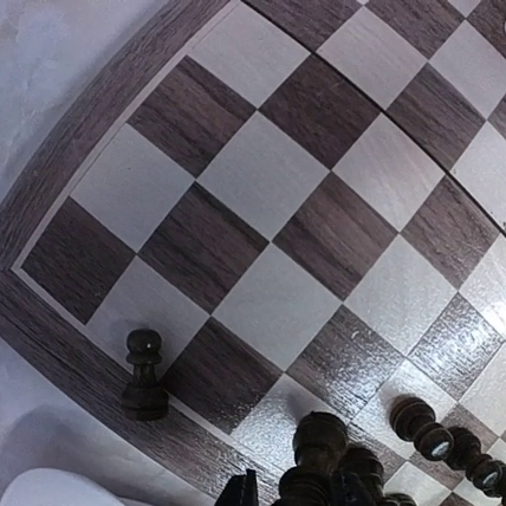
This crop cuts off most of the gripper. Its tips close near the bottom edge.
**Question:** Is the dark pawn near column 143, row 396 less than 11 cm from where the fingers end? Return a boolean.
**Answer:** True

